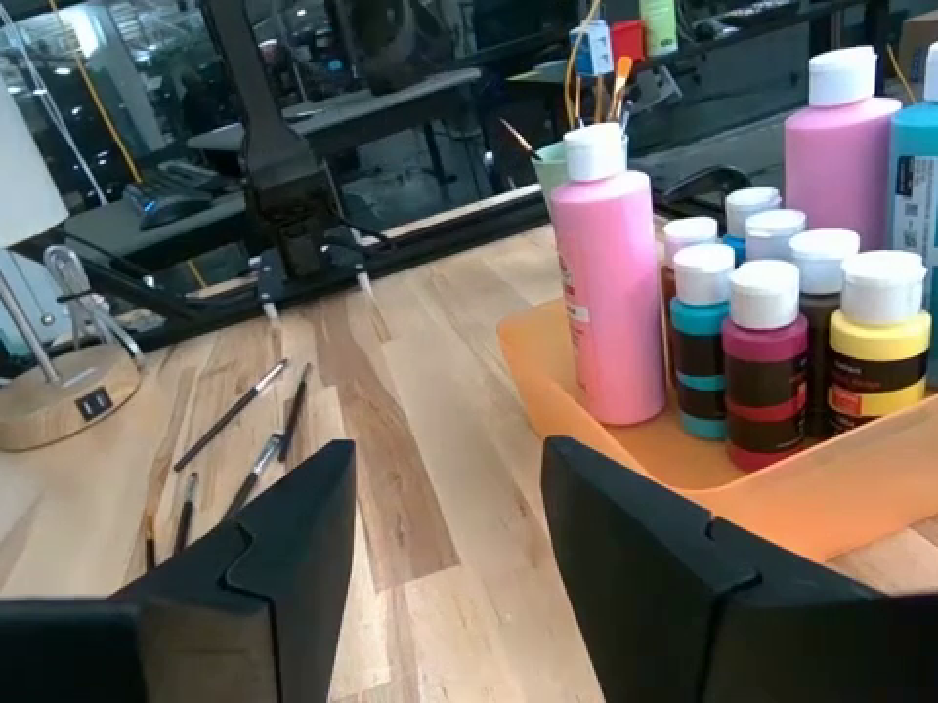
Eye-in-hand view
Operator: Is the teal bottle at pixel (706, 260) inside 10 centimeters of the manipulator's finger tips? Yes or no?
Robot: No
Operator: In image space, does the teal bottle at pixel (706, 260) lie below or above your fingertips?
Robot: Above
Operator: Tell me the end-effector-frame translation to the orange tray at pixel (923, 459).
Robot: 18.8 centimeters to the right; 6.6 centimeters down; 11.2 centimeters forward
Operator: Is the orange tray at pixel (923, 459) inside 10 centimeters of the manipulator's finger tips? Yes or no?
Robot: No
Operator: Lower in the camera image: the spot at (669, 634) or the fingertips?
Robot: The spot at (669, 634)
